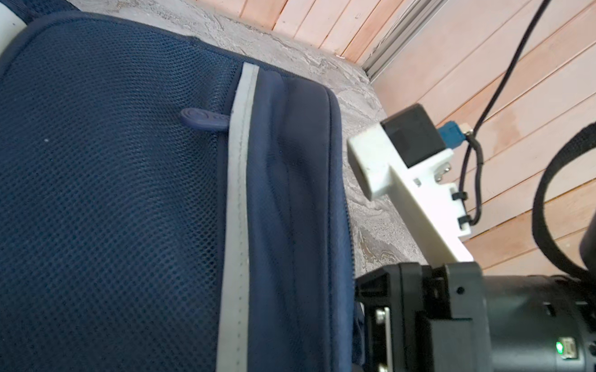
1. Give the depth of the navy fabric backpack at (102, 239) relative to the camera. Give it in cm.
11.8 cm
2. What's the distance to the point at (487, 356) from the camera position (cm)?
9.3 cm
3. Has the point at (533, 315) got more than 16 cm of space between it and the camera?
no
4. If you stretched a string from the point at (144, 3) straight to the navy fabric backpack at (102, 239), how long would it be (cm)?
37.2 cm
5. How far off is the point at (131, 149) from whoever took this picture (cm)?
13.9 cm
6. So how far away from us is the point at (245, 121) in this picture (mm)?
157 mm
